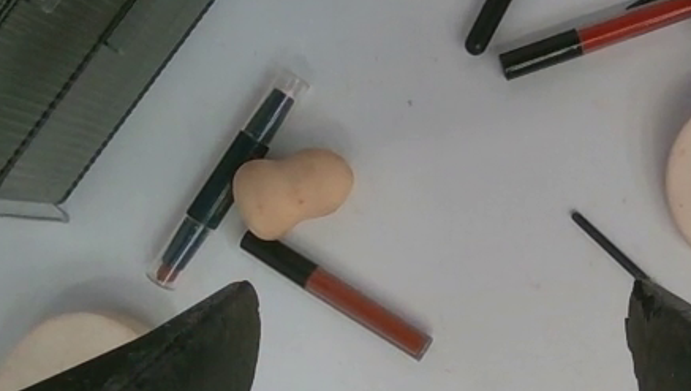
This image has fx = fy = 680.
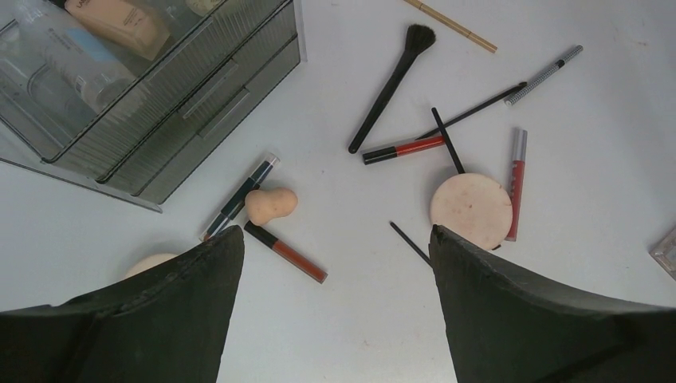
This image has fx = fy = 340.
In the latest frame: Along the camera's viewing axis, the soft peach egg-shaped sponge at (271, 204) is 36 cm out.
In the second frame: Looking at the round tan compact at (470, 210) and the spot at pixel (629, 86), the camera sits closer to the round tan compact at (470, 210).
